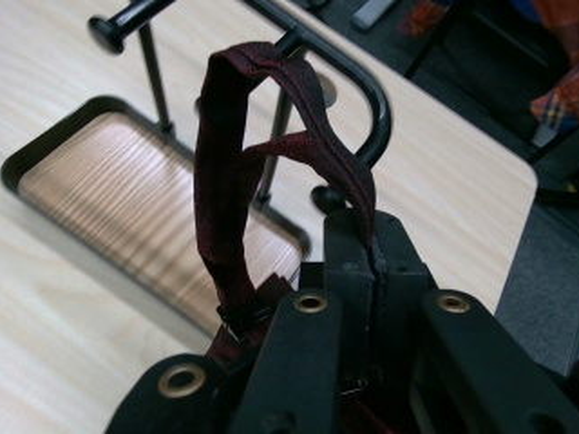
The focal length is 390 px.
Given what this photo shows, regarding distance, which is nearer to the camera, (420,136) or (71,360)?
(71,360)

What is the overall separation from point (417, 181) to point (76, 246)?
0.288m

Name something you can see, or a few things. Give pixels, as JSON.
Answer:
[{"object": "dark red fabric strap", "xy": [239, 154]}]

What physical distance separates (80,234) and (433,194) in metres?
0.296

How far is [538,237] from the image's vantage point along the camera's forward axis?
1172mm

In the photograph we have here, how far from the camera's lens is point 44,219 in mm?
292

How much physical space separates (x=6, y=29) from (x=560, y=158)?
1555mm

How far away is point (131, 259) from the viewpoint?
0.285 metres

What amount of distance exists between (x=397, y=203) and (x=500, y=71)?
135.8 cm

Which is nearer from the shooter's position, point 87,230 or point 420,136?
point 87,230

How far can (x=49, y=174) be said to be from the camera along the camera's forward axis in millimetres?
295

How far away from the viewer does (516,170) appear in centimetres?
40.1

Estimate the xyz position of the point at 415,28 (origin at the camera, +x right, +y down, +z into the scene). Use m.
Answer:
(0.416, -0.624, 1.260)

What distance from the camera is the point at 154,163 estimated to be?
0.315 meters

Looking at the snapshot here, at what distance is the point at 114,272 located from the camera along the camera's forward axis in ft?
0.942

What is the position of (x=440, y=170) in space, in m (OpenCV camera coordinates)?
(0.151, -0.046, 0.380)

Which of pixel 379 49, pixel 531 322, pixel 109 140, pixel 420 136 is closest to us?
pixel 109 140

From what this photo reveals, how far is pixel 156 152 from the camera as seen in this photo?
0.318m
